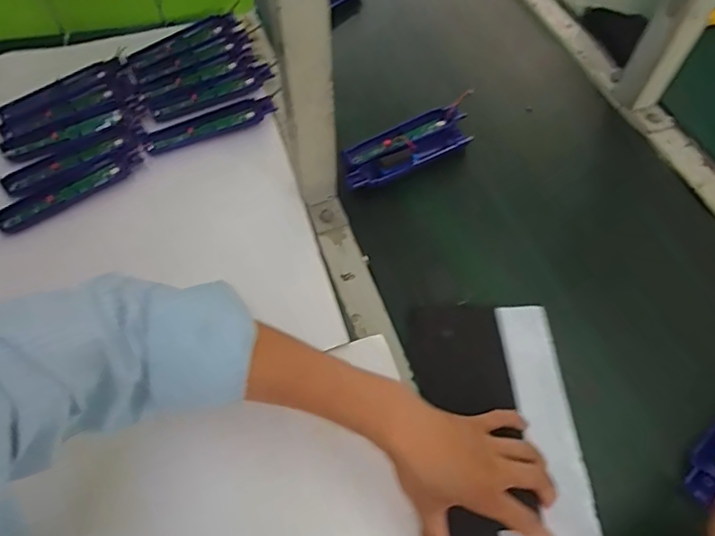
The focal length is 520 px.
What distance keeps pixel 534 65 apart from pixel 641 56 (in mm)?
138

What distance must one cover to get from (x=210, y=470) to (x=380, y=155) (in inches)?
15.87

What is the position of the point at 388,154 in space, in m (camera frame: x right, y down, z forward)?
(0.037, -0.140, 0.637)

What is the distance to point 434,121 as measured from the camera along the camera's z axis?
0.665 metres

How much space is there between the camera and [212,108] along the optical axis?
0.659m

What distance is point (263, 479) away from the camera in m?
0.501

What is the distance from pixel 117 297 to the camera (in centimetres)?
36.6

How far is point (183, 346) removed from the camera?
374 mm

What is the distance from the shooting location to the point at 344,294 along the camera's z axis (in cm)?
54.8

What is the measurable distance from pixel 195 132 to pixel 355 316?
1.028ft

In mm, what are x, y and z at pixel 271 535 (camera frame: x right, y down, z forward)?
(-82, 254, 490)

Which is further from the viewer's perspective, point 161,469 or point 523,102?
point 523,102

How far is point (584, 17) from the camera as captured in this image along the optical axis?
81.4cm

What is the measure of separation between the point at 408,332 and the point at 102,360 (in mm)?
293

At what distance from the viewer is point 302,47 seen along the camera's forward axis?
428 millimetres

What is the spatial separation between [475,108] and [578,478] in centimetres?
46.0

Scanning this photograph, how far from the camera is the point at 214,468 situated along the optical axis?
1.628 feet

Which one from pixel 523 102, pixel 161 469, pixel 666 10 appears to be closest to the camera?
pixel 161 469

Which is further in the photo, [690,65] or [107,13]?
[690,65]

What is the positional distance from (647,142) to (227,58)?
0.570 meters

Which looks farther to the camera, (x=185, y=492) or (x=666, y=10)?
(x=666, y=10)

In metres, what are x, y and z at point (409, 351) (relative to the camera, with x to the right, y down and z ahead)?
(0.052, 0.083, 0.517)

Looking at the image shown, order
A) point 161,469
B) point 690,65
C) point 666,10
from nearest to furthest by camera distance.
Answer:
point 161,469 < point 666,10 < point 690,65
